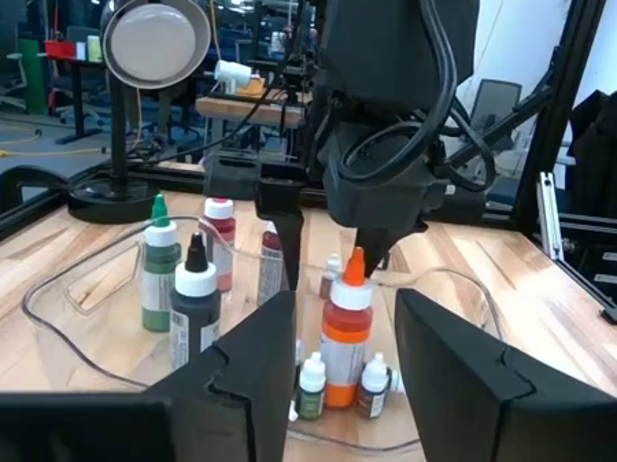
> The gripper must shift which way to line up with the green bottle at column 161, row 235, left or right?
Left.
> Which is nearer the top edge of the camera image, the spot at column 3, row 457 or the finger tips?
The finger tips.
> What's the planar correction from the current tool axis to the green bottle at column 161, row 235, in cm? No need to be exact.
13 centimetres left / 7 centimetres down.
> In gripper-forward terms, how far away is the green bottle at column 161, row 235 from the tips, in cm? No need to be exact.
25 centimetres.
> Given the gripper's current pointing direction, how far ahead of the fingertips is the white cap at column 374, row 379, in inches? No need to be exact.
7 inches.
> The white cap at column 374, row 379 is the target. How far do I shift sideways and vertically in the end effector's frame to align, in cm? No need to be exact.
4 centimetres right / 15 centimetres down.
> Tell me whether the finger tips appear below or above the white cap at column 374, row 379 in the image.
Above.
